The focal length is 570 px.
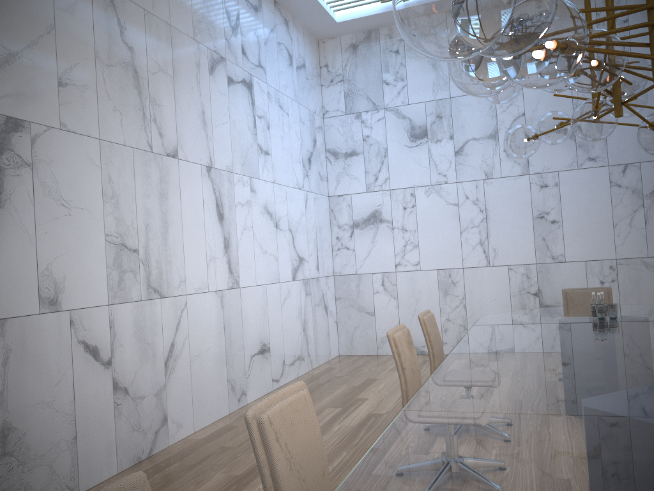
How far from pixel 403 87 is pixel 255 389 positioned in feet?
16.3

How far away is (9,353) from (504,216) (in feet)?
21.3

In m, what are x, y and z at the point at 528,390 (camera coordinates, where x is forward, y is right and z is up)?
(2.50, 0.89, -0.64)

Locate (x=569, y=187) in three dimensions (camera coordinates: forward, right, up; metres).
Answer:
(7.74, 3.31, 0.80)

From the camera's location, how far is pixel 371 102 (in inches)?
343

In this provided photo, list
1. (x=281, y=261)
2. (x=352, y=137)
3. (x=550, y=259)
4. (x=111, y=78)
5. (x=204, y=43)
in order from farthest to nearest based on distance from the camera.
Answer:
1. (x=352, y=137)
2. (x=550, y=259)
3. (x=281, y=261)
4. (x=204, y=43)
5. (x=111, y=78)

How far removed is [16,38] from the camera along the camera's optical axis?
364 centimetres

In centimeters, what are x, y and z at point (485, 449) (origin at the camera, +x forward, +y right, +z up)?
(179, 50, -64)

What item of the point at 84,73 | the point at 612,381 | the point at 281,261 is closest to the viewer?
the point at 612,381

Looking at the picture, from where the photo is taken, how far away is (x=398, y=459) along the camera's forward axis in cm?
175

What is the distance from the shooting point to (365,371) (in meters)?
7.48

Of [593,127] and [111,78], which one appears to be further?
[111,78]

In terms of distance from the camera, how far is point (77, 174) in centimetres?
404

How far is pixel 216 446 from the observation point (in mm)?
4693

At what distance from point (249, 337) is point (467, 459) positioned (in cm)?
470

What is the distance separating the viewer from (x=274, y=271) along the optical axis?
694 cm

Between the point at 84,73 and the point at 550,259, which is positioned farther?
the point at 550,259

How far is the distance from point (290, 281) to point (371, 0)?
4261 millimetres

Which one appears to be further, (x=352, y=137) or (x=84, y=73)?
(x=352, y=137)

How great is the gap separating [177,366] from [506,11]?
4378 mm

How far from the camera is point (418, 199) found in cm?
847

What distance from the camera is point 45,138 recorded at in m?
3.80

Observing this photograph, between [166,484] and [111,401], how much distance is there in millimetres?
740
